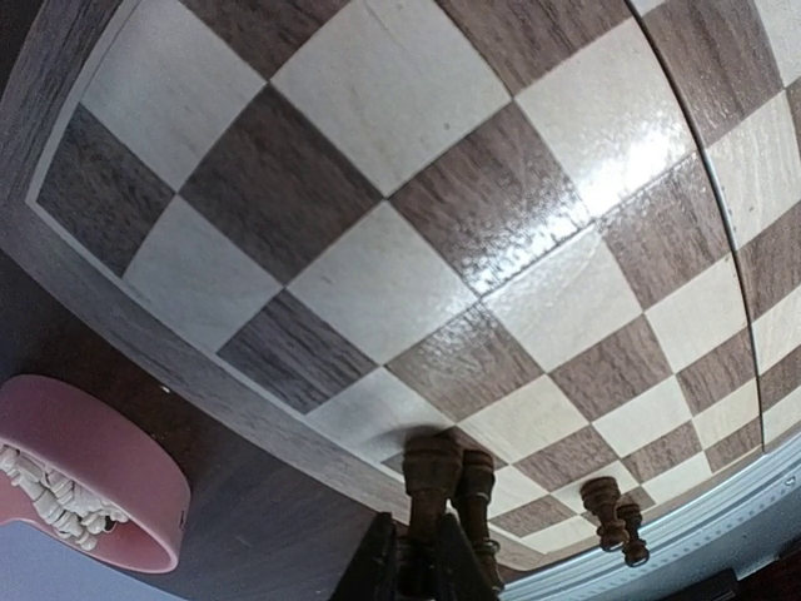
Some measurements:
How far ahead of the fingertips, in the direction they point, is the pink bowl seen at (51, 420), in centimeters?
I'd say 3.2 centimeters.
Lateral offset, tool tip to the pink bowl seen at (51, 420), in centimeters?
Something like 14.9 centimeters left.
